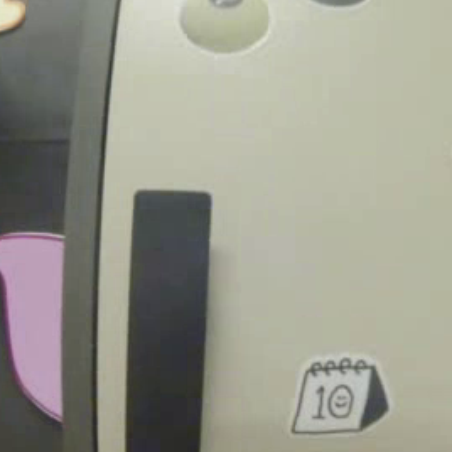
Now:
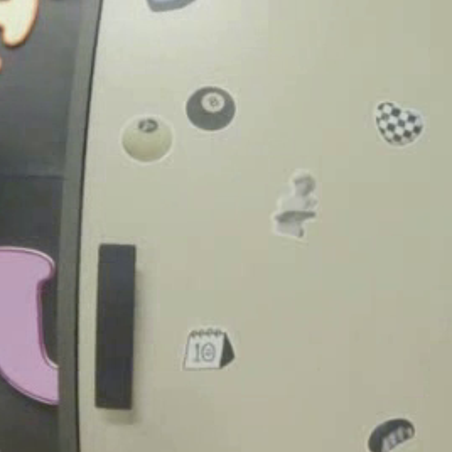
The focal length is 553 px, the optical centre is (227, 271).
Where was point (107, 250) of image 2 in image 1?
[154, 198]
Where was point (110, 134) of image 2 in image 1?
[159, 8]
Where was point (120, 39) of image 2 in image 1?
out of view
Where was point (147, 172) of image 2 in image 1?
[224, 67]
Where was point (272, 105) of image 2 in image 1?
out of view
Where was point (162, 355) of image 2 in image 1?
[252, 404]
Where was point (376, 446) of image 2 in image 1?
out of view
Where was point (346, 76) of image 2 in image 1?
out of view
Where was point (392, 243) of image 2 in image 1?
out of view
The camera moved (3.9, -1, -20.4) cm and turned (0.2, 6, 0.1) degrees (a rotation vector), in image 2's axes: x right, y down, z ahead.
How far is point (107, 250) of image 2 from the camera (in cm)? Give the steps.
Match in image 1: (154, 198)
Lens distortion: too large to triangulate
Estimated depth ≈ 42.0 cm
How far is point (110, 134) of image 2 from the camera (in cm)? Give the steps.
Match in image 1: (159, 8)
Lens distortion: too large to triangulate
Estimated depth ≈ 43.3 cm
